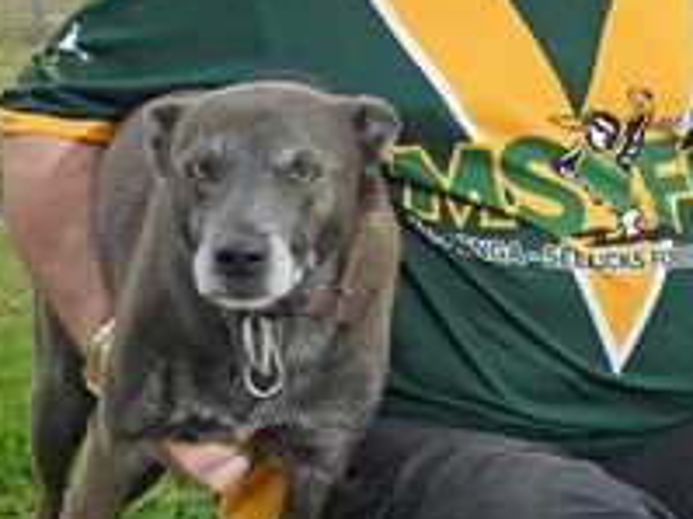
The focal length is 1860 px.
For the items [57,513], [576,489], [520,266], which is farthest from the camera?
[57,513]

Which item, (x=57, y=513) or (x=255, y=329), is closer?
(x=255, y=329)

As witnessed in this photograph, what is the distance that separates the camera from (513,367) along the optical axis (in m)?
2.93

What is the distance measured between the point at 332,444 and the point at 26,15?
79.1 feet

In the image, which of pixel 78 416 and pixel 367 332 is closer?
pixel 367 332

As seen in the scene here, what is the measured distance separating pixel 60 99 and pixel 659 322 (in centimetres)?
104

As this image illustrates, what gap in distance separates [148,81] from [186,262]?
478 mm

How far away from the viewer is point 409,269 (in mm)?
2932

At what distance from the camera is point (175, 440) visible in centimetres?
273

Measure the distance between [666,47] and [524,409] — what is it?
0.71 metres

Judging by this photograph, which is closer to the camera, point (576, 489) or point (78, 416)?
point (576, 489)

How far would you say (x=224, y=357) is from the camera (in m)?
2.65

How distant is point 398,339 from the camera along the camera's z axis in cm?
291

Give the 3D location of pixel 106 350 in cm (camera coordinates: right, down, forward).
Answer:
(-36, 13, 281)

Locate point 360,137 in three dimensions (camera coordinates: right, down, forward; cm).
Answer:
(2, -17, 265)

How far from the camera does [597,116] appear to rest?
10.0 feet

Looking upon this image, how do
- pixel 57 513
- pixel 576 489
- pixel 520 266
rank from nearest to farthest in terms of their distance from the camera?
pixel 576 489, pixel 520 266, pixel 57 513

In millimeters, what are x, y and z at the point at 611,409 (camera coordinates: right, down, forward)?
(428, 241, 3013)

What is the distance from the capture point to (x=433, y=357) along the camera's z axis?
9.54 feet

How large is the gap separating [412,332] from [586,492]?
51 centimetres

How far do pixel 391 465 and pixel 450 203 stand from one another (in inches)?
17.8

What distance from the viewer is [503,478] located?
8.29 ft

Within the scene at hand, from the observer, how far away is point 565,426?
2970mm
